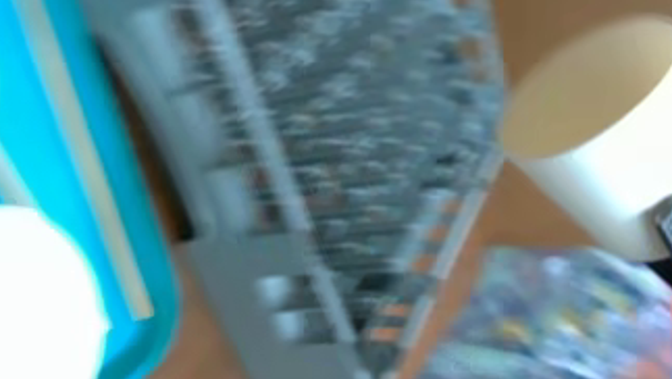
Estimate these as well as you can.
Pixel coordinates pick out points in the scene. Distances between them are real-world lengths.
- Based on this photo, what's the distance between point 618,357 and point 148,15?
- 86.8 cm
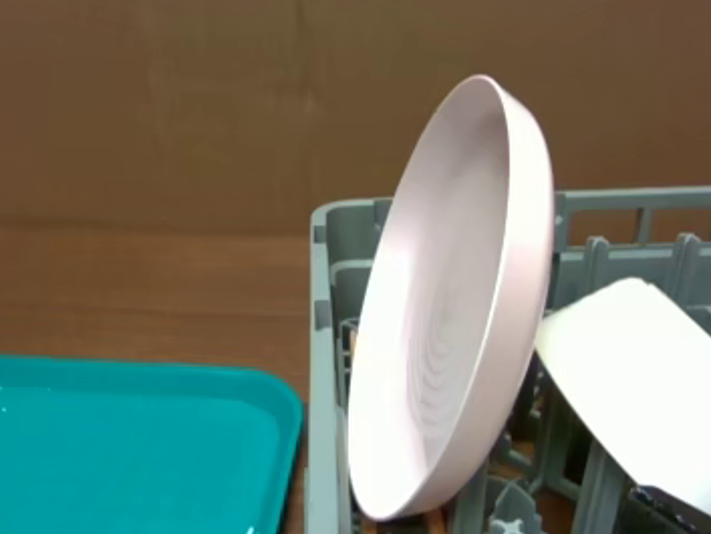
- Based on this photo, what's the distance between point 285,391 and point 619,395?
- 20.2 cm
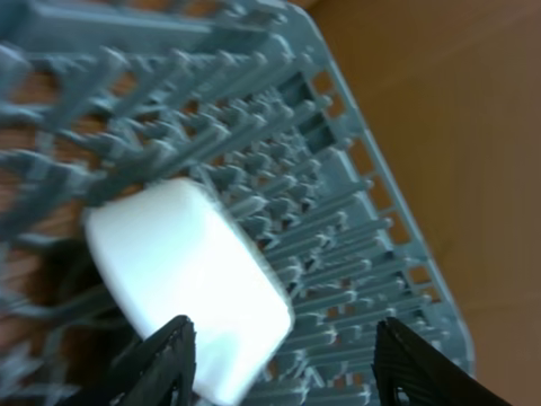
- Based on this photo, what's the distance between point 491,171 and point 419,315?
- 23.5 cm
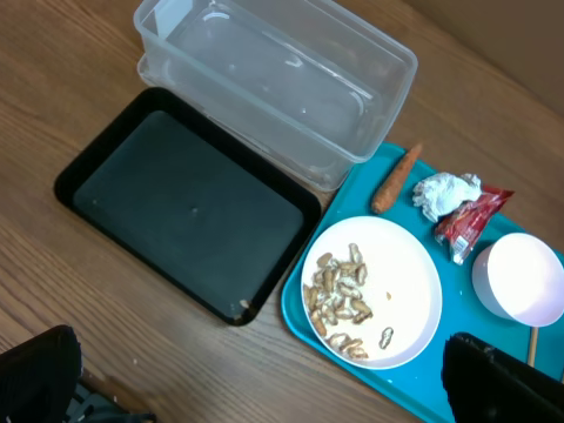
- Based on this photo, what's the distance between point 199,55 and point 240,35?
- 7.2 cm
